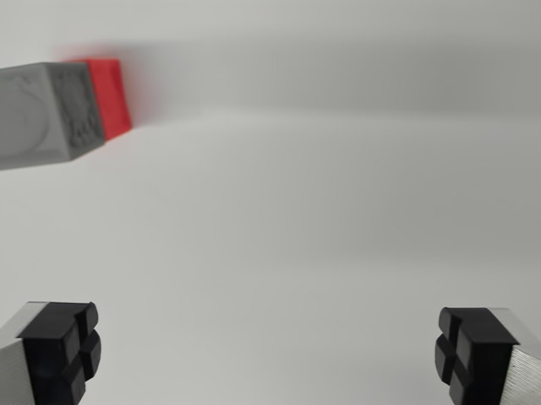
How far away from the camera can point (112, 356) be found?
0.407 m

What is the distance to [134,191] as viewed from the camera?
1.172 feet

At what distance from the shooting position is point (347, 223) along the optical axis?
1.193ft

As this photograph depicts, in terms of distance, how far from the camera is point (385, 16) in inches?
12.39

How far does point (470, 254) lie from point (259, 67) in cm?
23.7

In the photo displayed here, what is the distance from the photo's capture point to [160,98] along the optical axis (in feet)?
1.096

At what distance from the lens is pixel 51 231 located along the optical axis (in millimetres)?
369

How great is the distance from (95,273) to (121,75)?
0.174 m

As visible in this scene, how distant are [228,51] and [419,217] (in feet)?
0.672

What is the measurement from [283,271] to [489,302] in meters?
0.186

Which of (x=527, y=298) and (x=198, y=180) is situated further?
(x=527, y=298)

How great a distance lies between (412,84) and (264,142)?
12.2cm

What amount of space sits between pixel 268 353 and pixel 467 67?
29.9 cm

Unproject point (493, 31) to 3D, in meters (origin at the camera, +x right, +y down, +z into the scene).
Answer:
(0.159, -0.127, 0.317)

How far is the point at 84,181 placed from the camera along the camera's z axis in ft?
1.165

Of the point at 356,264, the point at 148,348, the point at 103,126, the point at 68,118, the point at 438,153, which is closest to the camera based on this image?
the point at 68,118

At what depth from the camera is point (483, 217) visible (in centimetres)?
36.1

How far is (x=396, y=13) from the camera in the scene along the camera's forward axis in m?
0.314

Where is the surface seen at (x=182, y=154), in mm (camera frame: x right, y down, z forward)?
(-77, -40, 347)

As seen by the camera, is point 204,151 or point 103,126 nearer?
point 103,126

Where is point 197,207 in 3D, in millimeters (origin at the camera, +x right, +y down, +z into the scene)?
(-67, 3, 361)

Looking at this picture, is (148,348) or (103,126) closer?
(103,126)

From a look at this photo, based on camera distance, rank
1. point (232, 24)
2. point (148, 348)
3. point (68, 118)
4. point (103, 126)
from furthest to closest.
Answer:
point (148, 348), point (232, 24), point (103, 126), point (68, 118)
